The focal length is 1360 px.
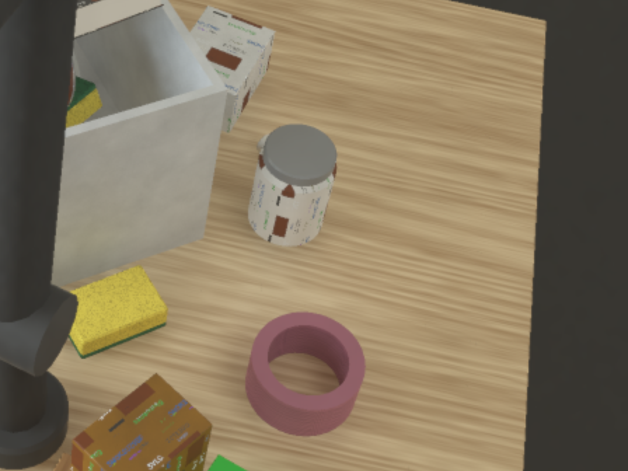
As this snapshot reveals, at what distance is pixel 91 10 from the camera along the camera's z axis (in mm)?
1157

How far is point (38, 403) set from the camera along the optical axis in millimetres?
1152

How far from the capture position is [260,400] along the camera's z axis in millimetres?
1245

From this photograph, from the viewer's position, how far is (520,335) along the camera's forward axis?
1370 mm

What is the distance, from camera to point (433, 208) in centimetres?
145.4

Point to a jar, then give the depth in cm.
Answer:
(292, 185), 131.5 cm

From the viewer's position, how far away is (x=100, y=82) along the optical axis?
1484 mm

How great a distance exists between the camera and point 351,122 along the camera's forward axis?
59.50 inches

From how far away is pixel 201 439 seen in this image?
3.477 feet

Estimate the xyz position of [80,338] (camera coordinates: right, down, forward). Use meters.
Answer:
(-0.216, 0.096, 1.248)
